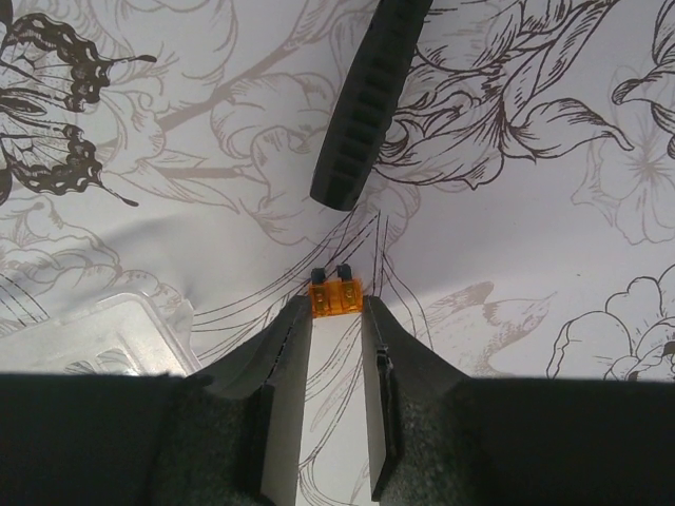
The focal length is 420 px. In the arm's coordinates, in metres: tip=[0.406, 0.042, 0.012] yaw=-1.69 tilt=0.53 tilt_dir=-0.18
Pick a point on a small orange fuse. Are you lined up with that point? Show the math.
Small orange fuse: pixel (335, 297)
Where the gripper would land: (324, 305)
Offset right in the picture ~ 0.003 m
Offset up in the picture ~ 0.005 m
Picture right, in the arm's axes = (cos(yaw), sin(yaw)) = (cos(-1.69), sin(-1.69)) = (-0.119, -0.993)
Picture up, in the arm's axes = (-sin(yaw), cos(yaw)) = (0.993, -0.119)
Move = offset right * picture right + offset up * picture up = 0.003 * (-0.119, -0.993) + 0.005 * (0.993, -0.119) = (0.005, -0.004) m
New position = tip + move = (0.406, 0.042) + (0.005, -0.004) = (0.411, 0.038) m
Distance to move = sqrt(0.005**2 + (-0.004)**2) = 0.006 m
Lined up (within 0.02 m)? 0.006 < 0.02, so yes
